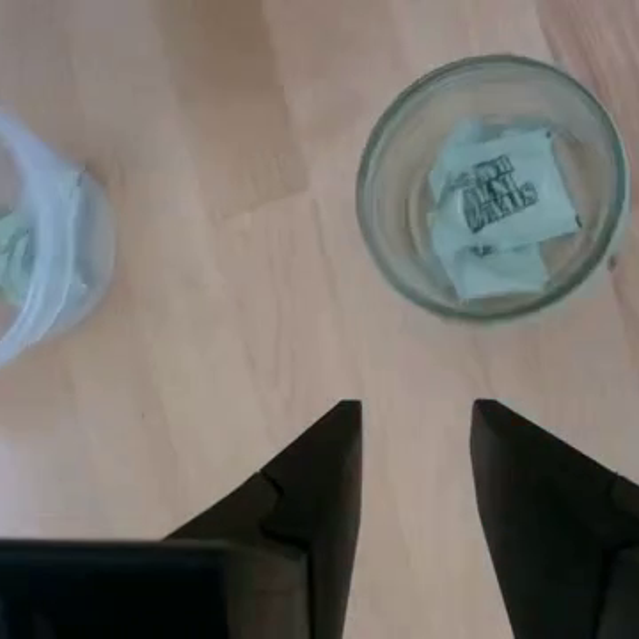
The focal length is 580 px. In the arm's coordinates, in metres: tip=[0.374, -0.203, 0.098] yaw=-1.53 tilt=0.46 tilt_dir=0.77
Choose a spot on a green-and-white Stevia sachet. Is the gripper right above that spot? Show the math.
Green-and-white Stevia sachet: at (504, 206)
Spot straight below the gripper: (465, 373)
Offset right in the image ≈ 0.016 m
Offset up in the image ≈ 0.053 m
Image right, in the arm's axes = (cos(yaw), sin(yaw)) = (cos(-1.53), sin(-1.53)) = (0.041, -0.999)
Image up, in the arm's axes = (-sin(yaw), cos(yaw)) = (0.999, 0.041)
Move = offset right × image right + offset up × image up = 0.016 × (0.041, -0.999) + 0.053 × (0.999, 0.041) = (0.054, -0.014) m
New position = tip + move = (0.374, -0.203) + (0.054, -0.014) = (0.428, -0.217) m
Length of the move = √(0.054² + (-0.014)²) = 0.056 m
Lined up (within 0.02 m)? 0.056 ≥ 0.02, so no
